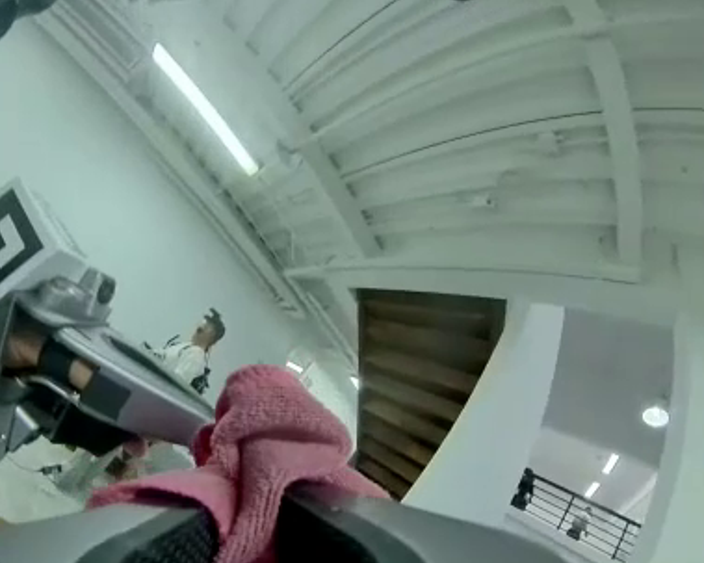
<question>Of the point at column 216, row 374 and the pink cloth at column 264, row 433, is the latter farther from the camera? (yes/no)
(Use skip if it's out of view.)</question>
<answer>no</answer>
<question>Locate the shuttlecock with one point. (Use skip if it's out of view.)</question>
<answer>skip</answer>
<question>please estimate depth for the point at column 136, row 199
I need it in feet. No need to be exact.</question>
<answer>8 ft</answer>
